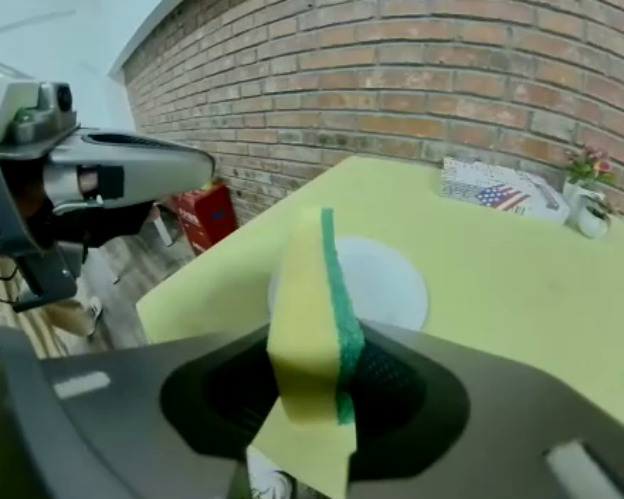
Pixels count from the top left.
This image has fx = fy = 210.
Identify the one closer to the camera: the spot at (238,226) or the spot at (436,150).
A: the spot at (436,150) B: the spot at (238,226)

A

Identify the one closer to the camera: the spot at (254,148) or the spot at (192,187).
A: the spot at (254,148) B: the spot at (192,187)

B

Identify the one closer to the camera: the spot at (436,148) or the spot at (328,302).
A: the spot at (436,148) B: the spot at (328,302)

B

